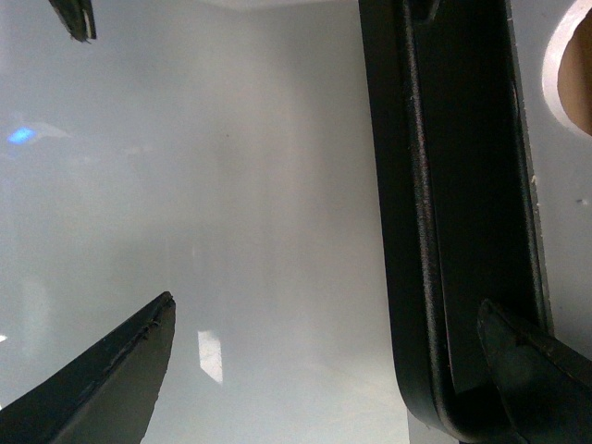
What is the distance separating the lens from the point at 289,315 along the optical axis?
250 mm

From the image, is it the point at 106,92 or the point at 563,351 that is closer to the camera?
the point at 563,351

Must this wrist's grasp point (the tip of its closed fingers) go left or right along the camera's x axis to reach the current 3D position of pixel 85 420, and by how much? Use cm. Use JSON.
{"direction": "left", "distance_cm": 4.5}

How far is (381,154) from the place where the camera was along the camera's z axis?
0.328ft

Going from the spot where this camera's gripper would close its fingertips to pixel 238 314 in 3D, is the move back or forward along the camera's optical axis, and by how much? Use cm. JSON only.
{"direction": "forward", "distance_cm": 13.2}

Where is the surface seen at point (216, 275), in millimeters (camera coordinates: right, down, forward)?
(-49, 30, 228)

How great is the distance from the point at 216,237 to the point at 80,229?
0.244 feet

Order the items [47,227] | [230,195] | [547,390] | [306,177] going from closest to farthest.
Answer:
[547,390], [47,227], [230,195], [306,177]

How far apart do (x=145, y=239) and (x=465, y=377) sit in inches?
7.00

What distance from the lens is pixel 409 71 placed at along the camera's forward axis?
0.09m

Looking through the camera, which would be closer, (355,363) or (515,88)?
(515,88)

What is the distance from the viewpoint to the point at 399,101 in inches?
3.55

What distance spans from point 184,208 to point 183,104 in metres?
0.07

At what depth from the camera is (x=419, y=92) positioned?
0.291ft

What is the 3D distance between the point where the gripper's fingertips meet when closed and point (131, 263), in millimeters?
146

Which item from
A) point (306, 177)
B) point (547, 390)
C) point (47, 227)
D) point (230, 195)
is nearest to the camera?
point (547, 390)

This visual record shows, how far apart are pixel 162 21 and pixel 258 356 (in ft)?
0.72

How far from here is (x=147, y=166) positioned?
0.701ft

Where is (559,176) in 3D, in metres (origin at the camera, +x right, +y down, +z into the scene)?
(0.064, -0.012, 0.089)

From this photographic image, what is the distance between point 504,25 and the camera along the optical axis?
0.10m

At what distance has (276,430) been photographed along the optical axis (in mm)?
237

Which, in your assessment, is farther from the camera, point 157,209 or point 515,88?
point 157,209

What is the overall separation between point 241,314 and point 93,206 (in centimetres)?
10.6

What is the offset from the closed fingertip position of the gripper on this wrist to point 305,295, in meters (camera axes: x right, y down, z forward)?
(-0.001, 0.026, 0.157)

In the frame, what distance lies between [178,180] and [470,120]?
0.17 m

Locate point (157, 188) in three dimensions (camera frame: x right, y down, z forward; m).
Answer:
(-0.081, -0.022, 0.215)

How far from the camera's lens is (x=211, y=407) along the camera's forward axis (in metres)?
0.22
